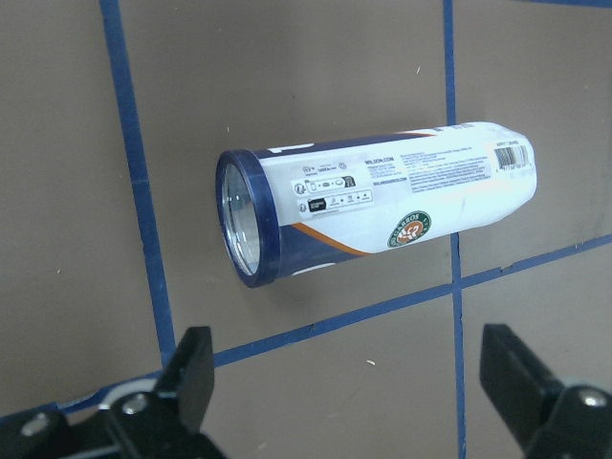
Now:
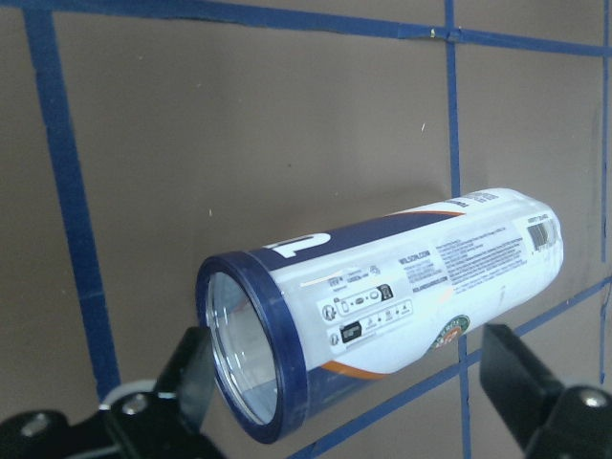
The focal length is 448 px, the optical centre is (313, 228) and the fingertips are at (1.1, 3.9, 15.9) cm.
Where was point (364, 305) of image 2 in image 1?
[330, 188]
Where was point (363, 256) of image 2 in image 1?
[335, 156]
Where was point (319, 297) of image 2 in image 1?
[293, 178]
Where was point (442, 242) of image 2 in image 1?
[407, 152]
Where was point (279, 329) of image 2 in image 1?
[259, 193]
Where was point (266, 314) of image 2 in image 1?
[250, 182]
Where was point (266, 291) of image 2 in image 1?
[252, 168]
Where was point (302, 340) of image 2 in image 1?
[276, 204]
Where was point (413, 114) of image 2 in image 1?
[408, 58]
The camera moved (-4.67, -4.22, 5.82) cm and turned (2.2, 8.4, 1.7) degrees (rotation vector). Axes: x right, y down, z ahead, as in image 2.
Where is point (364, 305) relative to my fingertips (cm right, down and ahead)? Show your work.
Match in image 1: (330, 188)
Lens distortion: small
Without the rotation = (330, 188) rotated by (-2.2, -8.4, -1.7) degrees = (263, 206)
Parallax in x = 263 − 364 = -101 px
Pixels from centre = 263 − 313 = -50 px
Depth = (focal length × move right − pixels from centre × move ahead) ÷ parallax = (448 × (-4.67) − (-50) × 5.82) ÷ (-101) = (-2092.16 − (-291)) ÷ (-101) = -1801.16 ÷ (-101) = 17.8 cm
Right of the camera = (x − centre x) × depth ÷ focal length = (364 − 313) × 17.8 ÷ 448 = 2.0 cm
Down from the camera = (y − centre y) × depth ÷ focal length = (305 − 228) × 17.8 ÷ 448 = 3.1 cm
Offset = (right, down, depth) − fingertips = (2.0, 3.1, 17.8) − (1.1, 3.9, 15.9) = (0.9, -0.8, 1.9) cm
Would closing now pinch that exact spot? no
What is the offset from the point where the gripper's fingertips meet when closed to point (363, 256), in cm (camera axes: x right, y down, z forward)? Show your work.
Match in image 1: (335, 156)
Lens distortion: small
Without the rotation = (335, 156) rotated by (-2.2, -8.4, -1.7) degrees = (267, 174)
Parallax in x = 267 − 363 = -96 px
Pixels from centre = 267 − 313 = -46 px
Depth = (focal length × move right − pixels from centre × move ahead) ÷ parallax = (448 × (-4.67) − (-46) × 5.82) ÷ (-96) = (-2092.16 − (-267.72)) ÷ (-96) = -1824.44 ÷ (-96) = 19.0 cm
Right of the camera = (x − centre x) × depth ÷ focal length = (363 − 313) × 19.0 ÷ 448 = 2.1 cm
Down from the camera = (y − centre y) × depth ÷ focal length = (256 − 228) × 19.0 ÷ 448 = 1.2 cm
Offset = (right, down, depth) − fingertips = (2.1, 1.2, 19.0) − (1.1, 3.9, 15.9) = (1.0, -2.7, 3.1) cm
Would closing now pinch that exact spot? no
